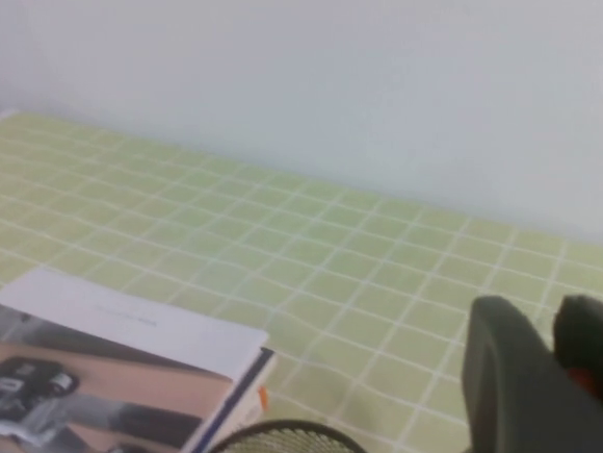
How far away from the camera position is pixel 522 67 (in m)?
0.558

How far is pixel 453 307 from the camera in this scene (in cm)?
54.8

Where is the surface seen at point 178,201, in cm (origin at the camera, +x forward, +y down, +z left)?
(70.6, -2.8, 13.9)

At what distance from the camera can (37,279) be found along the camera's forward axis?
0.472m

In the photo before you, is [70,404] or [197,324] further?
[197,324]

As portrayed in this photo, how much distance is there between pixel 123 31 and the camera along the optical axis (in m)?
0.767

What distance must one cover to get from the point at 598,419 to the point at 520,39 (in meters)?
0.521

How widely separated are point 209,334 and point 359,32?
34.6 centimetres

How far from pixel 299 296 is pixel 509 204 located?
24.5cm

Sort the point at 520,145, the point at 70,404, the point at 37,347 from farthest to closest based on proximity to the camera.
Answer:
the point at 520,145 > the point at 37,347 > the point at 70,404

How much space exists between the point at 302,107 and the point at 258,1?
0.120 m

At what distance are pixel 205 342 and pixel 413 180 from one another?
13.96 inches

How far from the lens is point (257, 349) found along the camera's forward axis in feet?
1.343

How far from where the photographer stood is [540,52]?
0.544m

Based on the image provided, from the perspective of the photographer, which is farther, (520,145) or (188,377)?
(520,145)

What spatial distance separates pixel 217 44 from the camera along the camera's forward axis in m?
0.706

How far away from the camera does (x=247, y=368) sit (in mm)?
398

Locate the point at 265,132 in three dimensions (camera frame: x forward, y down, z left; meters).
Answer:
(0.747, -0.112, 0.043)

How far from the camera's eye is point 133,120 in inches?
33.38

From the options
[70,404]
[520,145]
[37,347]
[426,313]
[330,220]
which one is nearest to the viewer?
[70,404]

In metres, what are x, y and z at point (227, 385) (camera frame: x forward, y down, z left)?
(0.378, 0.096, 0.045)

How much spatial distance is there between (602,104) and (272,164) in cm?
37.0

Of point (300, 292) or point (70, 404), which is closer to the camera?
point (70, 404)
